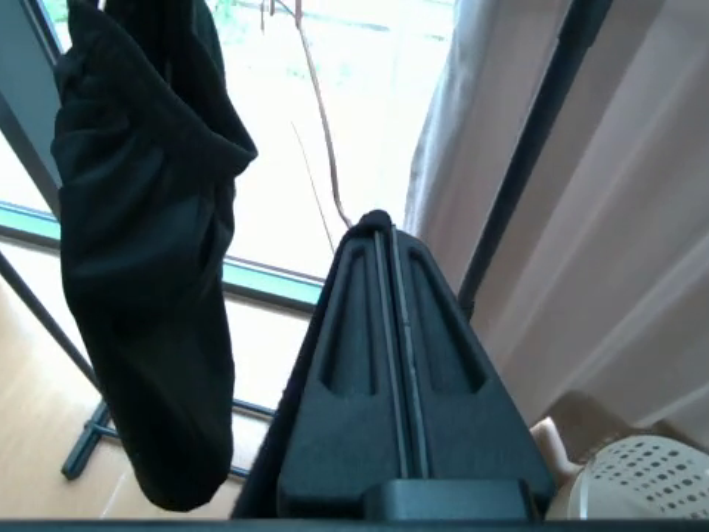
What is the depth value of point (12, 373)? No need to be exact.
Close to 48 in.
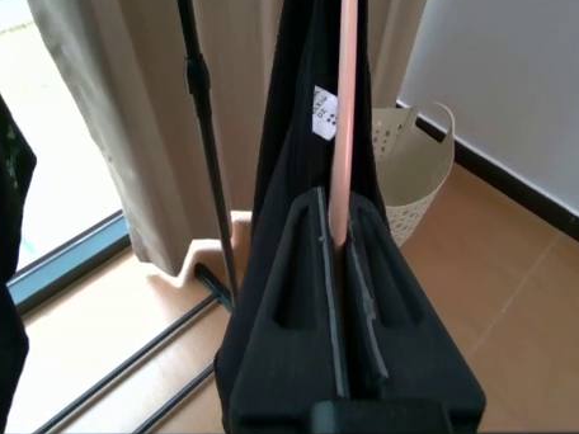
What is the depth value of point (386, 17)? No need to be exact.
Close to 42 in.
